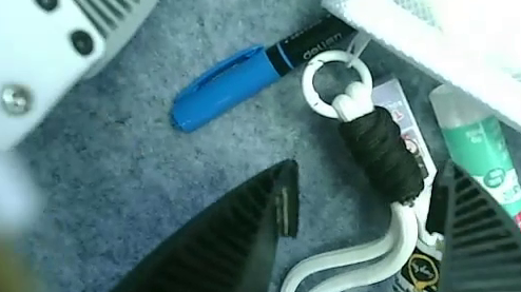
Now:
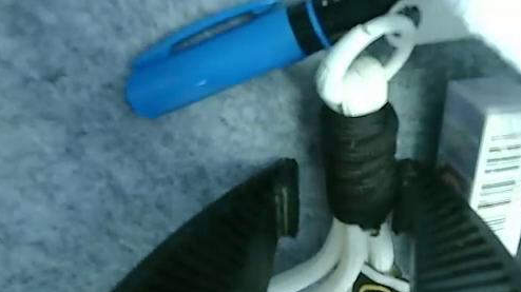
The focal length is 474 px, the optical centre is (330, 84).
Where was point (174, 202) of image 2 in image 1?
[204, 203]
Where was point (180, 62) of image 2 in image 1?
[205, 90]
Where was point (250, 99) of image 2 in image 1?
[250, 117]
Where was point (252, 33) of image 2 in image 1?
[246, 65]
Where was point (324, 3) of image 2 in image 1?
[286, 42]
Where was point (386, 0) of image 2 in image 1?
[321, 34]
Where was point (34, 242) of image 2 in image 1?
[104, 254]
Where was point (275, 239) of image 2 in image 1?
on the gripper
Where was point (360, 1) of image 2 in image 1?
[306, 37]
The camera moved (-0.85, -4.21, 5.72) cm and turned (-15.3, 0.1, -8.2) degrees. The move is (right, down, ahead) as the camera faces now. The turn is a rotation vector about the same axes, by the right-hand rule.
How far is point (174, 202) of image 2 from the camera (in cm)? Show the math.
Match in image 1: (204, 203)
Lens distortion: small
Without the rotation = (204, 203) rotated by (15.3, -0.1, 8.2) degrees = (200, 56)
Shift in y = 56 - 202 = -146 px
Pixels from centre = 56 - 84 = -28 px
Depth = (focal length × move down - pixels from centre × move ahead) / shift = (474 × (-4.21) - (-28) × 5.72) / (-146) = (-1995.54 - (-160.16)) / (-146) = -1835.38 / (-146) = 12.6 cm
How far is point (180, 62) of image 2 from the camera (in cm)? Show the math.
Match in image 1: (205, 90)
Lens distortion: small
Without the rotation = (205, 90) rotated by (15.3, -0.1, 8.2) degrees = (209, -58)
Shift in y = -58 - 62 = -120 px
Pixels from centre = -58 - 84 = -142 px
Depth = (focal length × move down - pixels from centre × move ahead) / shift = (474 × (-4.21) - (-142) × 5.72) / (-120) = (-1995.54 - (-812.24)) / (-120) = -1183.3 / (-120) = 9.9 cm
